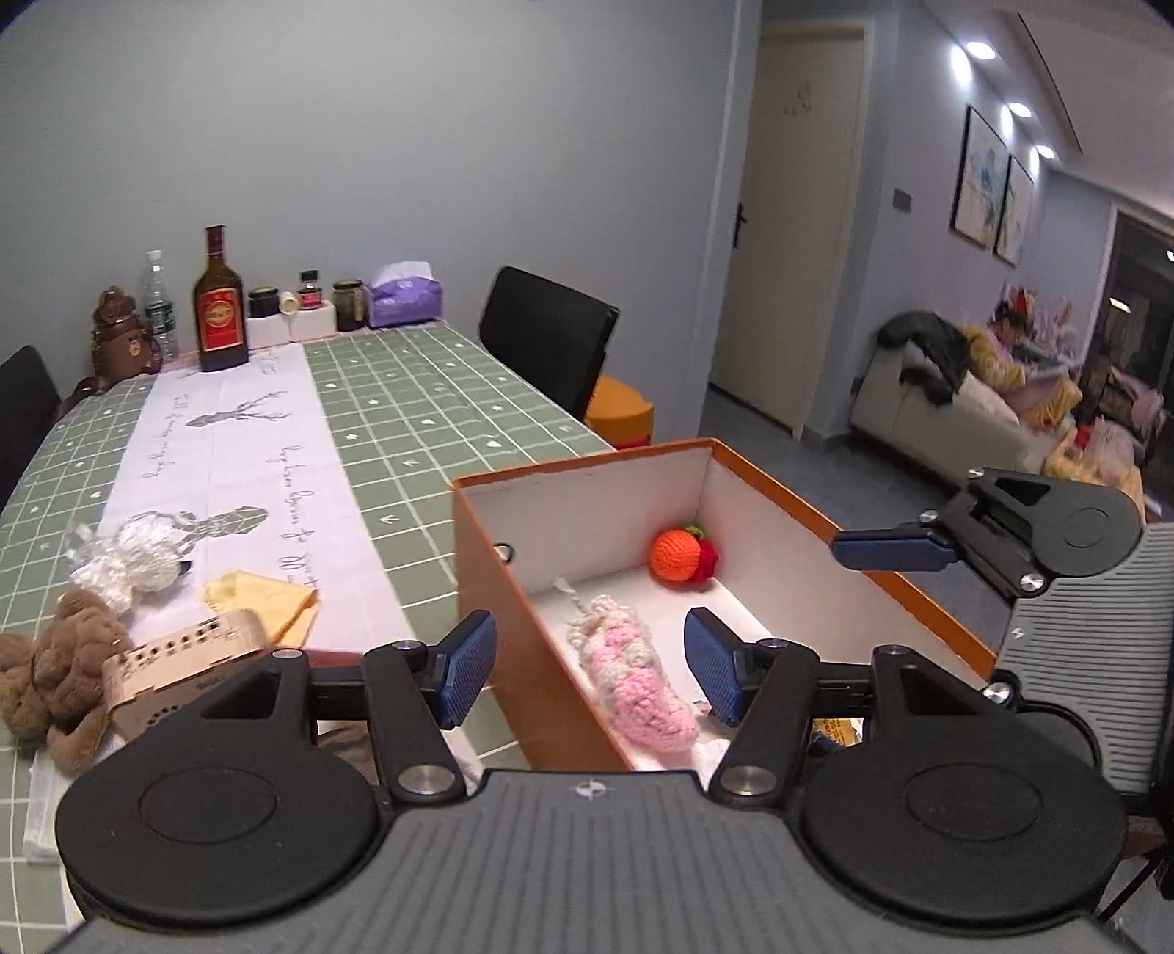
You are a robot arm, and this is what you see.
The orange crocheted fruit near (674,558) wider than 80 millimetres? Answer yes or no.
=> No.
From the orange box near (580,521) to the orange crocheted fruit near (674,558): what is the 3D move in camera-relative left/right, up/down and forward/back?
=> Right by 73 millimetres / down by 31 millimetres / forward by 28 millimetres.
